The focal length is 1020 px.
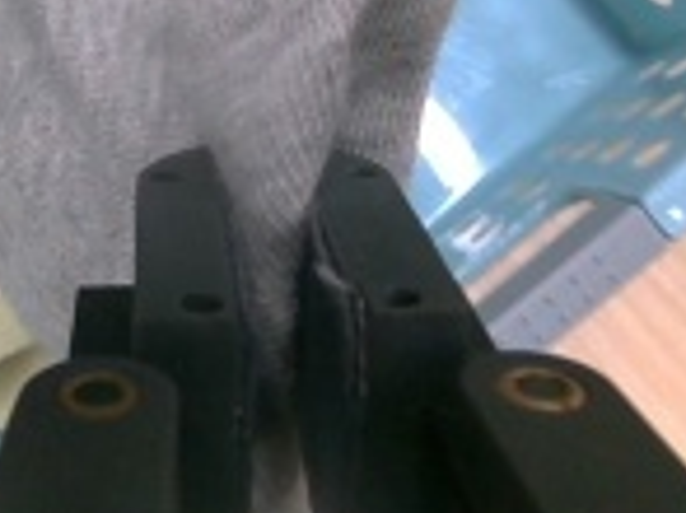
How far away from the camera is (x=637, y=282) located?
0.936 feet

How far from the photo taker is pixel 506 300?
0.666 feet

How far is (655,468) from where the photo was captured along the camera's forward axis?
67 mm

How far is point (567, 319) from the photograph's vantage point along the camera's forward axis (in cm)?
20.0

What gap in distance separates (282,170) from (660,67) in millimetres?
182

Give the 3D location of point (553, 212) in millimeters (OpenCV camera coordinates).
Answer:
(45, -10, 235)

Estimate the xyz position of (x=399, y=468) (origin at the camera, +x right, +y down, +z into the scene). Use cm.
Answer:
(0.4, 1.7, 8.3)

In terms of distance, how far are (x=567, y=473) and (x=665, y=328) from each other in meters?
0.232

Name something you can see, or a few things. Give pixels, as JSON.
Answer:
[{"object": "grey sock", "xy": [207, 6]}]

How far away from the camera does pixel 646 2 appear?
26.6 centimetres

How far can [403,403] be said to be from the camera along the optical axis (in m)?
0.082

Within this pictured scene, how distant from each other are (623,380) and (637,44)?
89 mm

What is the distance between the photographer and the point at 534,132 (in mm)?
279

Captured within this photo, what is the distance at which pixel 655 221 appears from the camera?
203 millimetres
